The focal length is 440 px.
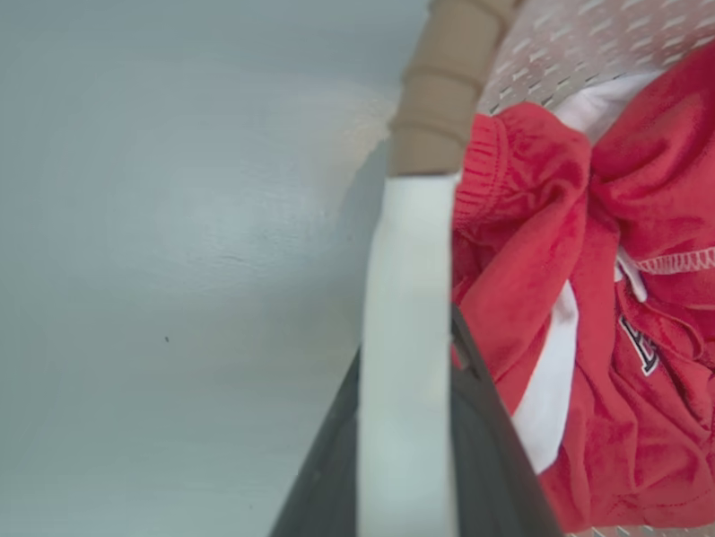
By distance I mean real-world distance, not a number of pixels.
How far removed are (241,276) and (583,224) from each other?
0.138 m

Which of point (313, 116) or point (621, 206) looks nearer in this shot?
point (621, 206)

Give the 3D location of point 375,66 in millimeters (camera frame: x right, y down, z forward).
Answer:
(8, -86, 194)

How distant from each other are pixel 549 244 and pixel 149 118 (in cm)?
16.3

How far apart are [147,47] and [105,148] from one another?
43 millimetres

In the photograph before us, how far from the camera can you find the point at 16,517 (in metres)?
0.203

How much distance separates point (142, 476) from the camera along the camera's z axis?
0.202 metres

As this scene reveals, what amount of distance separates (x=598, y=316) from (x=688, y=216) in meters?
0.040

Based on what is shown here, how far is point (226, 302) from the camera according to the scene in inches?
7.76

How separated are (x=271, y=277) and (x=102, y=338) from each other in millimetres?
75

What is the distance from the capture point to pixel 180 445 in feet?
0.661

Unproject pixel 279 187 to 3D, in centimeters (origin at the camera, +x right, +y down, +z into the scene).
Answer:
(-3.2, -3.4, 19.5)

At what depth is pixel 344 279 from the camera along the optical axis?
20.1cm

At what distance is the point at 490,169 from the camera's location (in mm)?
126

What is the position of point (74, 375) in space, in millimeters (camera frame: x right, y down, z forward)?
(-120, 46, 197)

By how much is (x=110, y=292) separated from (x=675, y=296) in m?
0.219

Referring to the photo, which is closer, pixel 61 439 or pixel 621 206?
pixel 621 206

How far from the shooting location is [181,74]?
0.189 meters

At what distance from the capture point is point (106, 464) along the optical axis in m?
0.200

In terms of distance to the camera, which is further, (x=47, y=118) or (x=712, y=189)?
(x=47, y=118)

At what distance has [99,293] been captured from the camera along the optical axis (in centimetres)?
19.5
